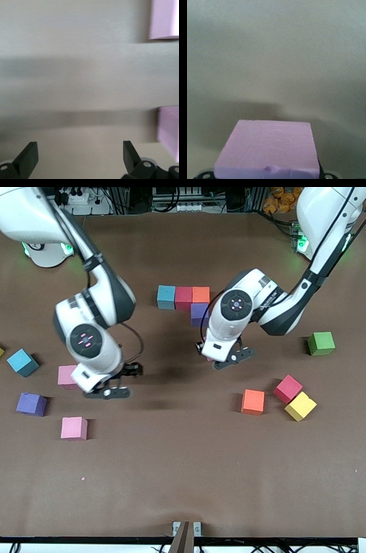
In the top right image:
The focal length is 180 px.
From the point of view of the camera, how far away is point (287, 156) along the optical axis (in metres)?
0.111

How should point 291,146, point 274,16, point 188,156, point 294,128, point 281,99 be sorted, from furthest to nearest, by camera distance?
point 188,156
point 281,99
point 274,16
point 294,128
point 291,146

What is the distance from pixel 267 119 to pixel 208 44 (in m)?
0.105

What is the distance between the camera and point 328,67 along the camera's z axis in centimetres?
19.7

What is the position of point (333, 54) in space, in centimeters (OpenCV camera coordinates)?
(6.1, -3.7, 19.3)

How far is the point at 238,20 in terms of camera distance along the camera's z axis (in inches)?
7.41

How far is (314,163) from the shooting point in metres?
0.107

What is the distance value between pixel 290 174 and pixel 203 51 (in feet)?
0.516

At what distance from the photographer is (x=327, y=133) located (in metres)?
0.218

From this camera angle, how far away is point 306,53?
194 millimetres

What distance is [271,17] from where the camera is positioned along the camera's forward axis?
0.186 meters

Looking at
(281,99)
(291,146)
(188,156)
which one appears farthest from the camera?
(188,156)

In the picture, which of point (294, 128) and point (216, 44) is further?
point (216, 44)

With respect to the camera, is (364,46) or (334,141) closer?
(364,46)

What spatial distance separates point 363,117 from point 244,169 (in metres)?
0.164

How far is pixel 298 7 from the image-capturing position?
0.183 m

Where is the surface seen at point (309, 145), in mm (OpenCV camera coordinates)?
(23, 39, 125)

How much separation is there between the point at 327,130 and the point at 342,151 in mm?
37

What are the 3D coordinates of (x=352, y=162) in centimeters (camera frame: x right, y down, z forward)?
(9.9, 9.6, 22.7)

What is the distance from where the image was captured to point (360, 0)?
0.179m

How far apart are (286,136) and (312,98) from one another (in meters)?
0.084

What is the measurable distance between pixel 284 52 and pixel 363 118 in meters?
0.122

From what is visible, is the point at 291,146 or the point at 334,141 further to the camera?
the point at 334,141
